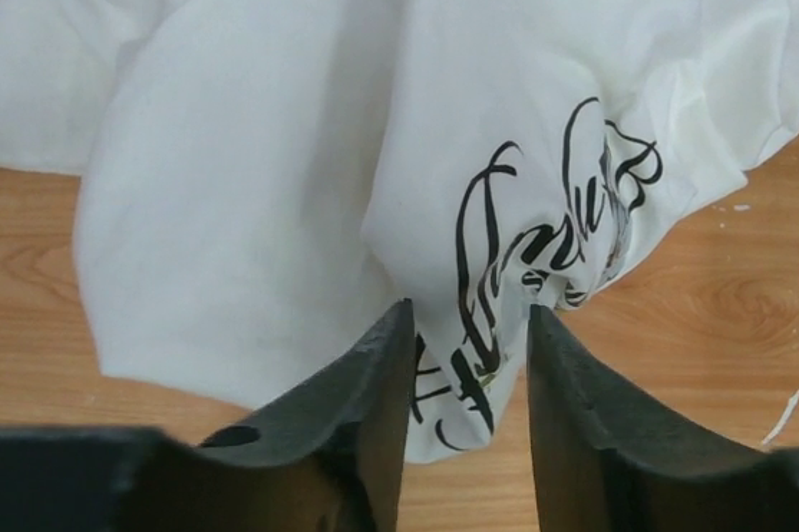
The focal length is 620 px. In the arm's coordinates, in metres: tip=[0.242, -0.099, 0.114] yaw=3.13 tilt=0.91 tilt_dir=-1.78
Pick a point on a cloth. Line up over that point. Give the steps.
Cloth: at (382, 175)
Spot straight below the gripper: (458, 311)
Gap right in the image ≈ -0.020 m
Gap up in the image ≈ 0.034 m
Image right, in the arm's axes = (cos(yaw), sin(yaw)) = (cos(3.13), sin(3.13)) = (-1.000, 0.012)
Image up, in the arm's axes = (-sin(yaw), cos(yaw)) = (-0.012, -1.000)
Move = gap right × image right + gap up × image up = -0.020 × (-1.000, 0.012) + 0.034 × (-0.012, -1.000) = (0.020, -0.034) m
Goal = tip + move = (0.242, -0.099) + (0.020, -0.034) = (0.262, -0.133) m
Length of the move = √(0.020² + (-0.034)²) = 0.039 m
Lined up already (within 0.02 m)? 0.039 ≥ 0.02, so no
